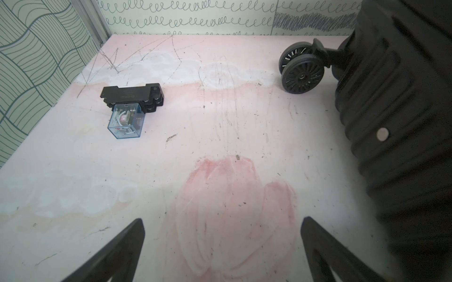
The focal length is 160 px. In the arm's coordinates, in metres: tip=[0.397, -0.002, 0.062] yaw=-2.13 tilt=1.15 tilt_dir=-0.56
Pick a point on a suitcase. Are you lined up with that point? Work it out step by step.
Suitcase: pixel (391, 121)
Where the gripper would land if lowered straight down: (223, 240)
Offset right in the image ≈ 0.125 m
Offset up in the image ≈ 0.062 m
Image right, in the arm's axes = (cos(yaw), sin(yaw)) = (cos(-2.13), sin(-2.13)) = (-0.531, -0.848)
Image up, in the arm's axes = (-sin(yaw), cos(yaw)) = (0.848, -0.531)
Move = offset right × image right + offset up × image up = 0.125 × (-0.531, -0.848) + 0.062 × (0.848, -0.531) = (-0.014, -0.139) m
Goal = tip + move = (0.397, -0.002) + (-0.014, -0.139) = (0.383, -0.141) m
Distance to move = √((-0.014)² + (-0.139)²) = 0.140 m
Lined up (within 0.02 m)? 0.140 ≥ 0.02, so no
